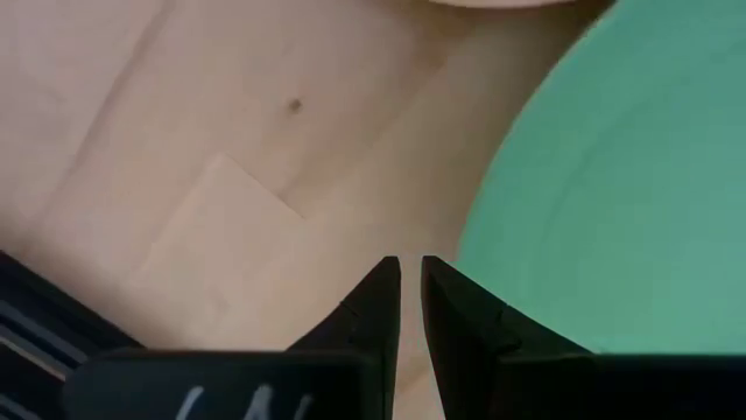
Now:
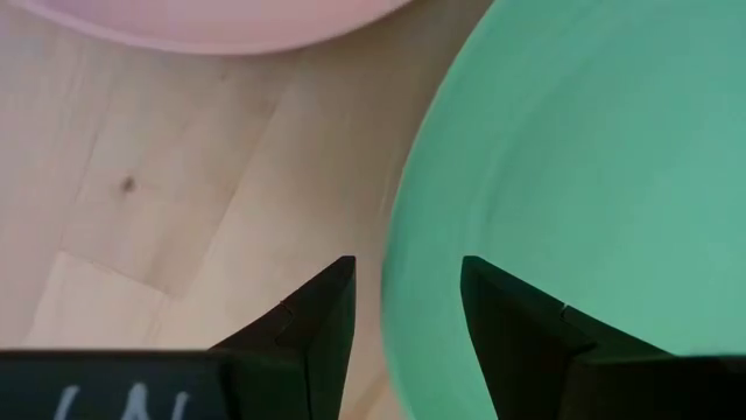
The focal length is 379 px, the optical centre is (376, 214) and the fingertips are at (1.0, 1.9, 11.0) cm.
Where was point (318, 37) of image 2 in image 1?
[506, 4]
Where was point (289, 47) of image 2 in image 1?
[478, 7]
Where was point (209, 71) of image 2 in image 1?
[398, 16]
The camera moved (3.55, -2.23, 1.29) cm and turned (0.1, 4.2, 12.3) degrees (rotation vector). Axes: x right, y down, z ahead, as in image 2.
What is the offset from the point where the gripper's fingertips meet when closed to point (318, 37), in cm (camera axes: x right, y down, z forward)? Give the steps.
In image 1: (506, 4)
Lens distortion: small
Corrected for the turn = (506, 4) rotated by (-0.1, -4.2, -12.3) degrees = (429, -11)
Disparity in x = 429 - 318 = 111 px
Pixels from centre = 429 - 376 = 53 px
Depth = (focal length * move right - pixels from centre * move ahead) / disparity = (379 * 3.55 - 53 * 1.29) / 111 = (1345.45 - 68.37) / 111 = 1277.08 / 111 = 11.5 cm
Right of the camera = (x - centre x) * depth / focal length = (318 - 376) * 11.5 / 379 = -1.8 cm
Down from the camera = (y - centre y) * depth / focal length = (37 - 214) * 11.5 / 379 = -5.4 cm
Offset = (right, down, depth) - fingertips = (-1.8, -5.4, 11.5) - (1.0, 1.9, 11.0) = (-2.8, -7.3, 0.5) cm
Between the fingers? no
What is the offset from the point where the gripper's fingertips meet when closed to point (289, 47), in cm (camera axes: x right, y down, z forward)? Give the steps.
In image 1: (478, 7)
Lens distortion: small
Corrected for the turn = (478, 7) rotated by (-0.1, -4.2, -12.3) degrees = (403, -3)
Disparity in x = 403 - 289 = 114 px
Pixels from centre = 403 - 376 = 27 px
Depth = (focal length * move right - pixels from centre * move ahead) / disparity = (379 * 3.55 - 27 * 1.29) / 114 = (1345.45 - 34.83) / 114 = 1310.62 / 114 = 11.5 cm
Right of the camera = (x - centre x) * depth / focal length = (289 - 376) * 11.5 / 379 = -2.6 cm
Down from the camera = (y - centre y) * depth / focal length = (47 - 214) * 11.5 / 379 = -5.1 cm
Offset = (right, down, depth) - fingertips = (-2.6, -5.1, 11.5) - (1.0, 1.9, 11.0) = (-3.6, -7.0, 0.5) cm
Between the fingers? no
